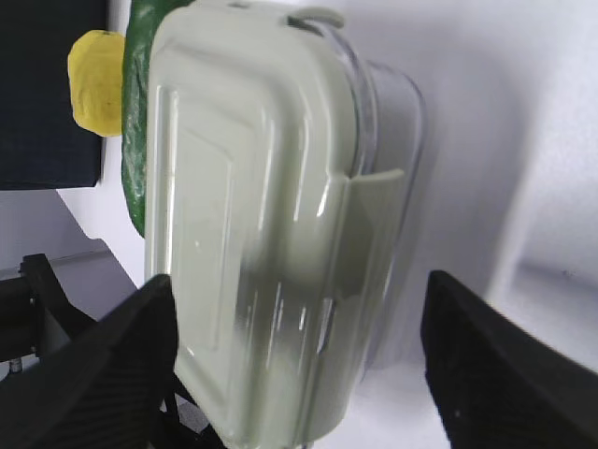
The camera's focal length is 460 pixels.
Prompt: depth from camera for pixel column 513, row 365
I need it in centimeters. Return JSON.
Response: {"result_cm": 7.8}

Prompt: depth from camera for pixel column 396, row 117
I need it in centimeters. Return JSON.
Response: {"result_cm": 12.1}

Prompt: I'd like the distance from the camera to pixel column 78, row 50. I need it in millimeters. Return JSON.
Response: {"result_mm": 284}

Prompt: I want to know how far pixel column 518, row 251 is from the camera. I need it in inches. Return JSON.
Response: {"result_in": 5.0}

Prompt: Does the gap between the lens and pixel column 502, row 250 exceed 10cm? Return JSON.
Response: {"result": true}

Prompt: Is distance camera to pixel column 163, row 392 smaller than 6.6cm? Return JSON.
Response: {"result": false}

